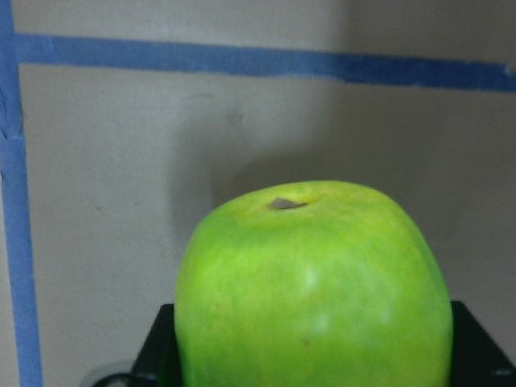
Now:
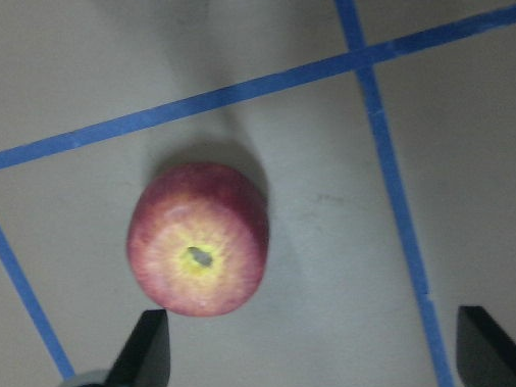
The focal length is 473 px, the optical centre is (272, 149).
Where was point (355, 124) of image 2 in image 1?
out of view
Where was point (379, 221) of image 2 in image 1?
out of view
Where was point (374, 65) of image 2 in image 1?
[14, 65]
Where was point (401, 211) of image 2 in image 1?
[24, 287]
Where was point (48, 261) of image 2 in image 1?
out of view
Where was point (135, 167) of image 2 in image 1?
out of view
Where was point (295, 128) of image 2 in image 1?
out of view
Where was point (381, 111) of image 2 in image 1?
[15, 137]
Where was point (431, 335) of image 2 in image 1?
out of view
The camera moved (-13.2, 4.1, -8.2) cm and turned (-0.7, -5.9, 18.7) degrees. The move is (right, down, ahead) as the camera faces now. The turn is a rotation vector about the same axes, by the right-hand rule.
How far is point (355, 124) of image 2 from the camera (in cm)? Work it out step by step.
Match in image 1: out of view, so can't triangulate
Depth by eye ~ 26.2 cm
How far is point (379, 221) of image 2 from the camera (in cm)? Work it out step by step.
Match in image 1: out of view, so can't triangulate
Depth by eye ~ 27.9 cm
